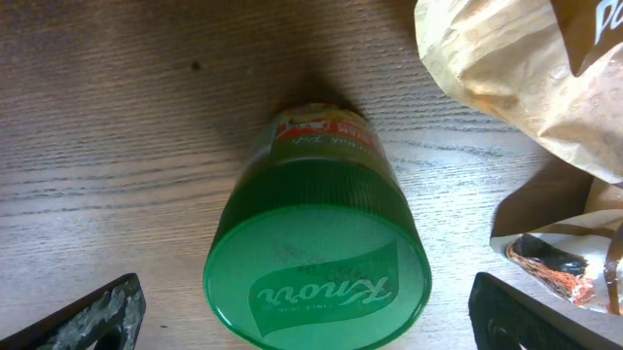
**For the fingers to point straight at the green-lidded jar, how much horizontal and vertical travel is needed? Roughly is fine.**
right 3 mm; up 7 mm

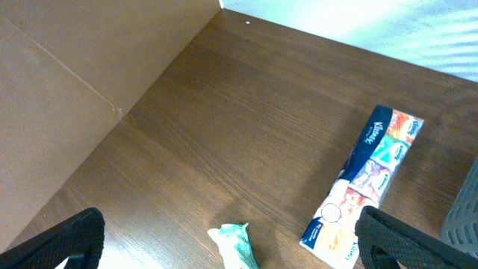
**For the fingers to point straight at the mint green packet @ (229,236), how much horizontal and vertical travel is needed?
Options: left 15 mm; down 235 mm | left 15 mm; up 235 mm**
left 15 mm; down 235 mm

